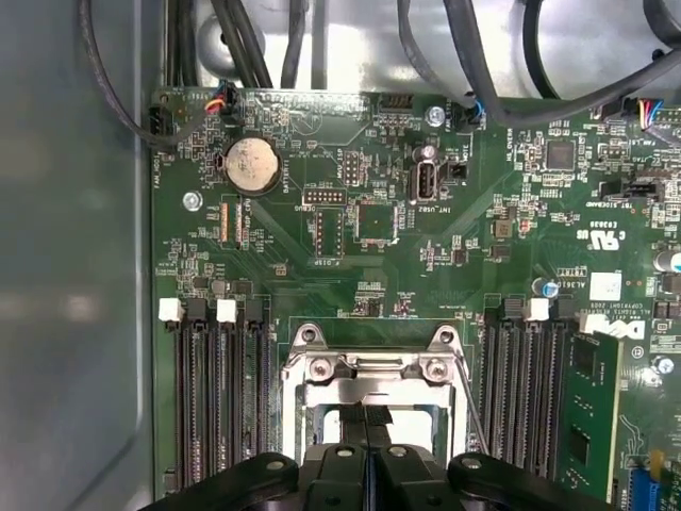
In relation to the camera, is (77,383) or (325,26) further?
(325,26)

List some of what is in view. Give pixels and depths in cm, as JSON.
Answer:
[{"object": "round coin battery", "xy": [252, 164], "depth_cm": 16.1}]

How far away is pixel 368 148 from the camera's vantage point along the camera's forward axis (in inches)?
6.62

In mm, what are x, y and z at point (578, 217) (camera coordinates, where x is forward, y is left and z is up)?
(173, -99, 18)

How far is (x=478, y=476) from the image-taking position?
10.3cm

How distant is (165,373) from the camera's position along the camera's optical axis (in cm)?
17.0

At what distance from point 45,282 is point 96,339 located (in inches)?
1.24

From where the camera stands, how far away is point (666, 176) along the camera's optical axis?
17.3 centimetres

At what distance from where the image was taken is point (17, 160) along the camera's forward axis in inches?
3.87

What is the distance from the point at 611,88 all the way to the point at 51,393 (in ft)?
0.705

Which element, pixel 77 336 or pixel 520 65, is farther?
pixel 520 65

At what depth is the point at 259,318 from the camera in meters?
0.154

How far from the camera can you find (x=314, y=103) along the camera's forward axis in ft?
0.545

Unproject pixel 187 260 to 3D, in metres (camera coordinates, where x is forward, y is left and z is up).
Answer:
(0.169, 0.061, 0.000)

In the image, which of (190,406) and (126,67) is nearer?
(126,67)

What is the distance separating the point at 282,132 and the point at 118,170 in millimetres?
61

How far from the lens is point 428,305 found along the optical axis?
0.568 ft

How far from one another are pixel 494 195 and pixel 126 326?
0.497 ft
